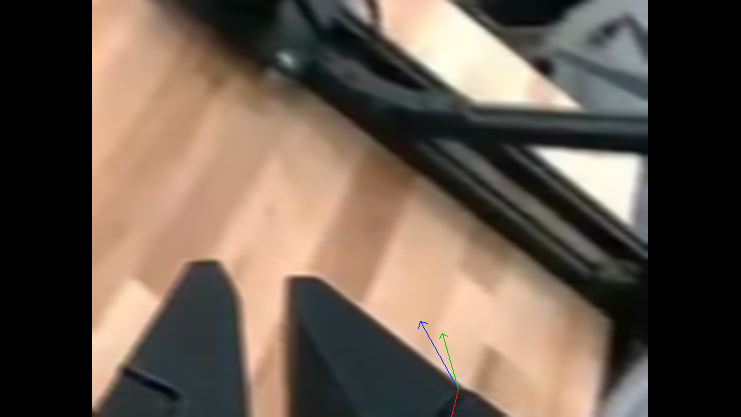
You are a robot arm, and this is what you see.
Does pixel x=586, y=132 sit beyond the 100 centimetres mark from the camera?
No
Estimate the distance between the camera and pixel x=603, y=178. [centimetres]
73.8
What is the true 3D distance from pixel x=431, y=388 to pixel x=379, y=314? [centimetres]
49.2
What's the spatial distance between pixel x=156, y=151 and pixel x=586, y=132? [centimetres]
26.8
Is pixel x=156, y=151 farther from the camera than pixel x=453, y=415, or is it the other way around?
pixel x=156, y=151
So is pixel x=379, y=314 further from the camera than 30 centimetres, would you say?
Yes
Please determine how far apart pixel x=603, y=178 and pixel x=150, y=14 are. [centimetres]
38.3
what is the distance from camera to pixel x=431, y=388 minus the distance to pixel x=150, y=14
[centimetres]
-48.9
